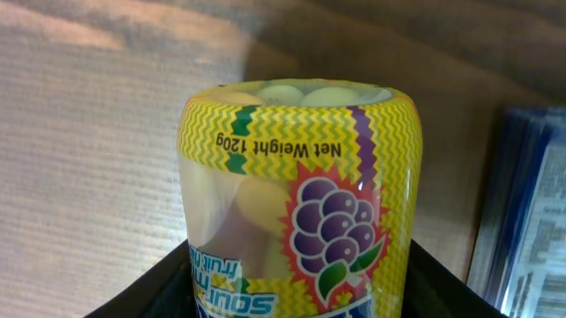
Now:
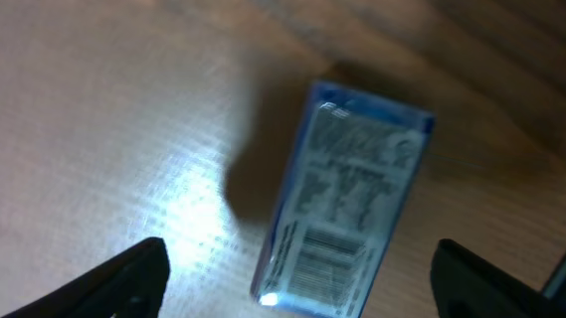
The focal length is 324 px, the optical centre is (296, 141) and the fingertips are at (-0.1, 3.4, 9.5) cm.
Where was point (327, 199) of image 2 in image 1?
out of view
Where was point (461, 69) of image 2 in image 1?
out of view
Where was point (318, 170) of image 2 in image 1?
[554, 216]
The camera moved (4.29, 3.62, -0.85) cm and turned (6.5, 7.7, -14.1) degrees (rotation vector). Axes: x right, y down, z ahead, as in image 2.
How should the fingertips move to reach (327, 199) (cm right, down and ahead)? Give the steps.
Match in image 1: out of view, so can't triangulate
Estimated depth ≈ 10.0 cm
Right of the camera = (x - centre x) * depth / focal length = (327 - 296) * 10.0 / 324 = 1.0 cm
Down from the camera = (y - centre y) * depth / focal length = (199 - 141) * 10.0 / 324 = 1.8 cm
From the fingertips = (right, down, depth) - fingertips = (1.0, 1.8, 10.0) - (-0.1, 3.4, 9.5) = (1.1, -1.6, 0.5) cm
Between the fingers? maybe
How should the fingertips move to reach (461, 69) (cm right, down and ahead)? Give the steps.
Match in image 1: out of view, so can't triangulate
Estimated depth ≈ 11.4 cm
Right of the camera = (x - centre x) * depth / focal length = (461 - 296) * 11.4 / 324 = 5.8 cm
Down from the camera = (y - centre y) * depth / focal length = (69 - 141) * 11.4 / 324 = -2.5 cm
From the fingertips = (right, down, depth) - fingertips = (5.8, -2.5, 11.4) - (-0.1, 3.4, 9.5) = (5.9, -5.9, 1.9) cm
Between the fingers? no
